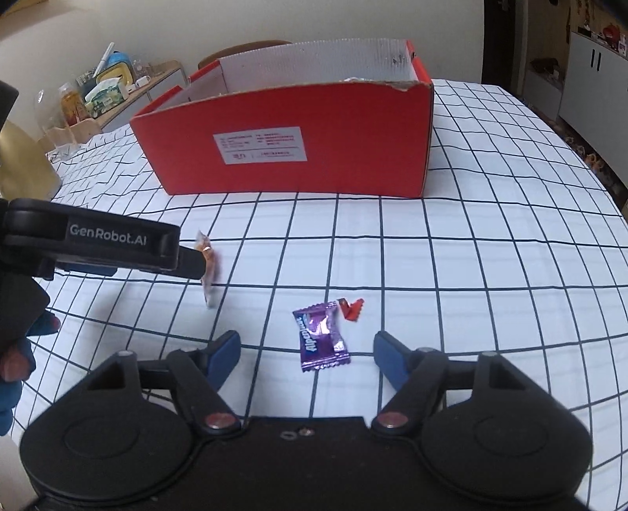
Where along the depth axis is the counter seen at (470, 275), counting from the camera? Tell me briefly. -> From the lens, the counter seen at (470, 275) is about 7.3 inches away.
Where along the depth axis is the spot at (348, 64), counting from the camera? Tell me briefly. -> From the lens, the spot at (348, 64) is about 12.6 inches away.
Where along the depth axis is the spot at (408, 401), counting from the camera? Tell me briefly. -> From the lens, the spot at (408, 401) is about 2.5 inches away.
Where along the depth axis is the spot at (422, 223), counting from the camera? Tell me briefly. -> From the lens, the spot at (422, 223) is about 8.8 inches away.
